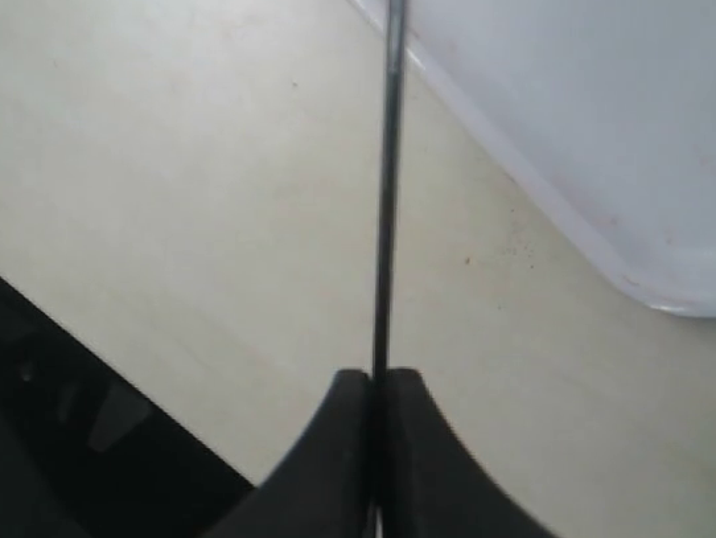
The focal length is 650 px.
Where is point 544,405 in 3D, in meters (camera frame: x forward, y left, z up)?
(0.200, -0.057, -0.042)

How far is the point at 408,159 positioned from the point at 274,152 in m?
0.05

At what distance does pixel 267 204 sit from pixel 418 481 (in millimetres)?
169

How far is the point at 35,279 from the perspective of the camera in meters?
0.29

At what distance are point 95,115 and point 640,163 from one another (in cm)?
20.8

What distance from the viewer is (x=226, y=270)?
0.25 metres

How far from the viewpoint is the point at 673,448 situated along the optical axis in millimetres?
185

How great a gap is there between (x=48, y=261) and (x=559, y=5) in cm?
22.7

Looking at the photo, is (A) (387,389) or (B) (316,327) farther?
(B) (316,327)

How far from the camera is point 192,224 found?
0.827ft

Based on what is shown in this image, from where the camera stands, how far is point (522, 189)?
19.7cm

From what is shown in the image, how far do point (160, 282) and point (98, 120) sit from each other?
2.81 inches

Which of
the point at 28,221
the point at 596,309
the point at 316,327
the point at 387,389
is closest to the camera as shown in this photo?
the point at 387,389

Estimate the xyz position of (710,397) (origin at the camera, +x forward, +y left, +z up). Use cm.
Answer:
(18.0, -9.7, -3.5)

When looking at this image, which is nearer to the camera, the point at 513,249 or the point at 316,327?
the point at 513,249

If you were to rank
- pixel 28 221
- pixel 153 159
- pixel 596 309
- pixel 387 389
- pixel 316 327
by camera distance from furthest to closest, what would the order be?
pixel 28 221, pixel 153 159, pixel 316 327, pixel 596 309, pixel 387 389

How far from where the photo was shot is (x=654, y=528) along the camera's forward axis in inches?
7.43

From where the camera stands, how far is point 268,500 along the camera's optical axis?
0.08 metres

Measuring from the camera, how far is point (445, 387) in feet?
0.70

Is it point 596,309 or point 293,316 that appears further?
point 293,316

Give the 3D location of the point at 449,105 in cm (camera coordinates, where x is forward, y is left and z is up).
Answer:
(20.4, -2.9, 5.2)

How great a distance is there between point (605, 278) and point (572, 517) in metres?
0.07

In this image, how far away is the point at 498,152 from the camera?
0.20m
